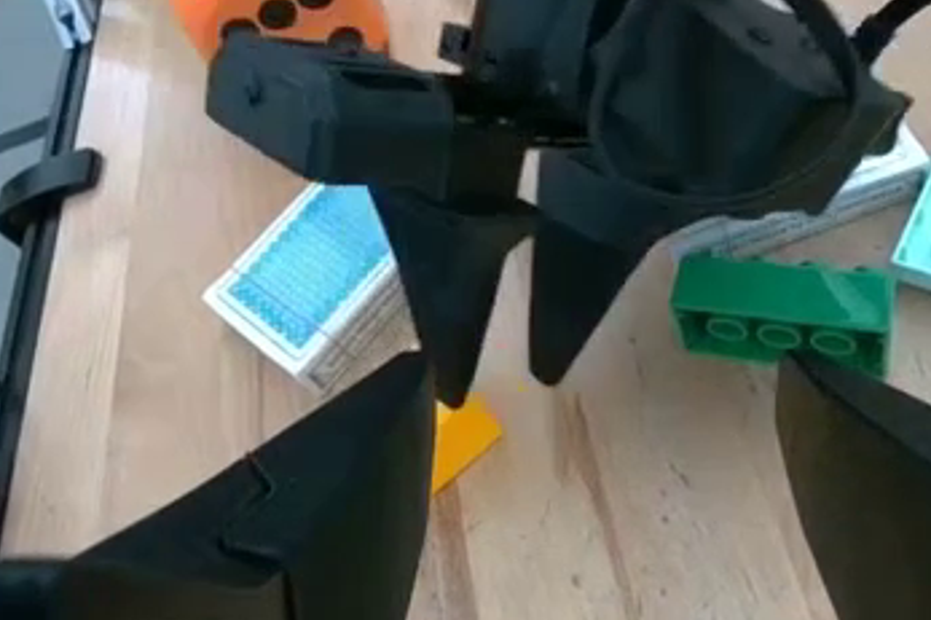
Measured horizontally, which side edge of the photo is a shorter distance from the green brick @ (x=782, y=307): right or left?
right
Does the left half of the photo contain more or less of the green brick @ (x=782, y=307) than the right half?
less
